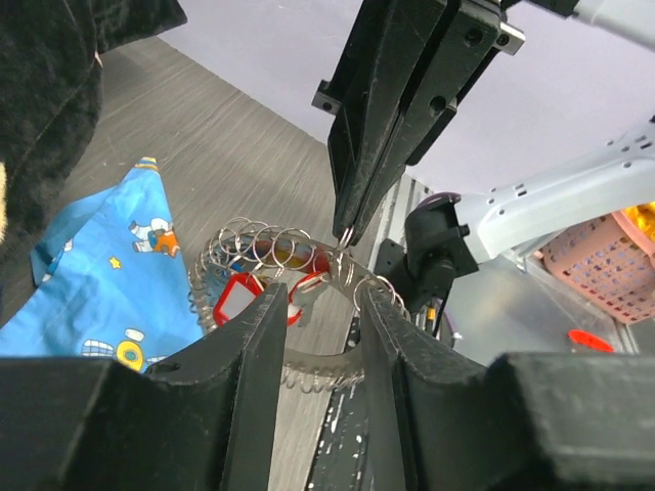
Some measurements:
**Quick sanity check: point (252, 392) more than 190 mm out from the camera? (yes/no)**
No

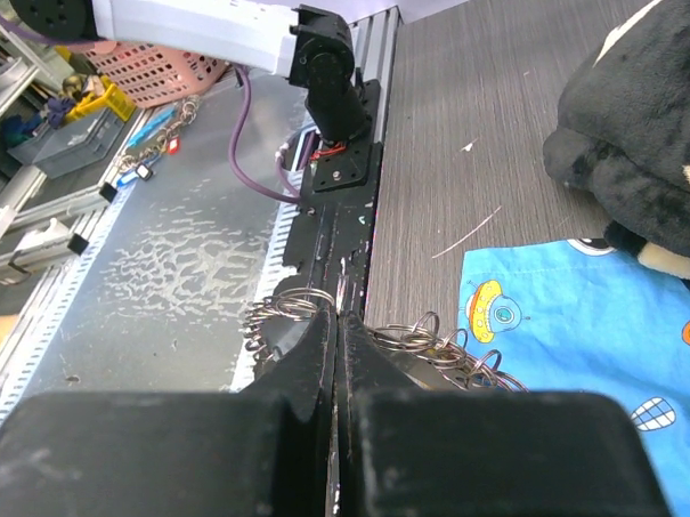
**Quick sanity check: point (374, 210) more than 700 mm out from the camera? (yes/no)**
No

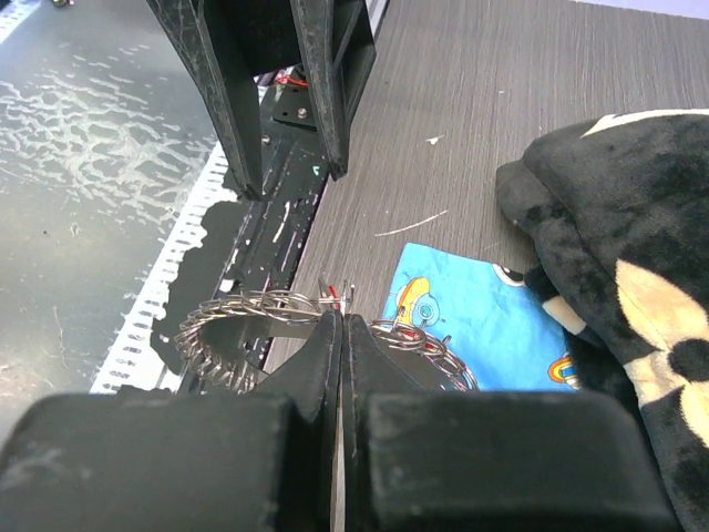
**Quick sanity check: point (38, 266) more than 200 mm out from the camera? (yes/no)**
Yes

